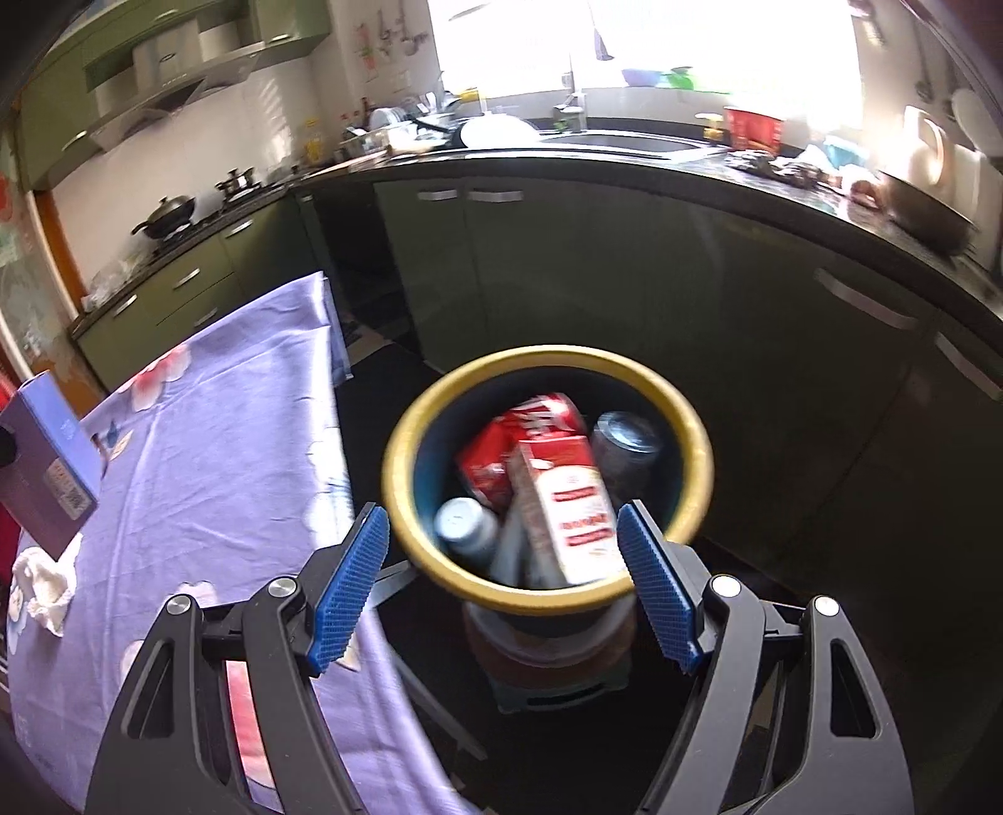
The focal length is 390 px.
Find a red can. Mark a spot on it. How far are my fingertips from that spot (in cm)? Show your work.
Where the fingertips would meet: pixel (500, 520), depth: about 12.9 cm
Red can: pixel (548, 414), depth: about 32.0 cm
Ahead = object depth - fingertip depth = 32.0 - 12.9 = 19.1 cm
Right of the fingertips: about 4.1 cm
Down from the fingertips: about -3.6 cm
Total distance = sqrt(ahead^2 + right^2 + down^2) = sqrt(19.1^2 + 4.1^2 + (-3.6)^2) = 19.9 cm
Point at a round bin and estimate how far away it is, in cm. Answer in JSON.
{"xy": [471, 394], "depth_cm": 34.2}
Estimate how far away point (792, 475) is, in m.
0.49
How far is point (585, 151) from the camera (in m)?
0.50
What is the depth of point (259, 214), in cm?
134.1
